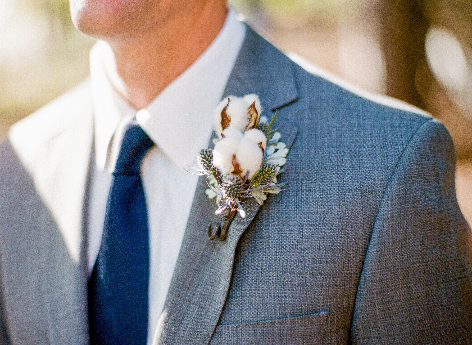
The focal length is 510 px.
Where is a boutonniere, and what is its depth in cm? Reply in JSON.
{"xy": [240, 159], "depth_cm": 35.8}
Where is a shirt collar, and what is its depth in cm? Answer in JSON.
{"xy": [172, 103], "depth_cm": 44.0}
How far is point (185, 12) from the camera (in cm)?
44.1
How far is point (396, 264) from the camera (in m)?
0.38
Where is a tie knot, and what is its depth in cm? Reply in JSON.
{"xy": [132, 149], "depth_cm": 43.5}
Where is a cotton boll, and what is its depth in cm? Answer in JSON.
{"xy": [249, 156], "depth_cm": 35.6}
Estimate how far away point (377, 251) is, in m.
0.38
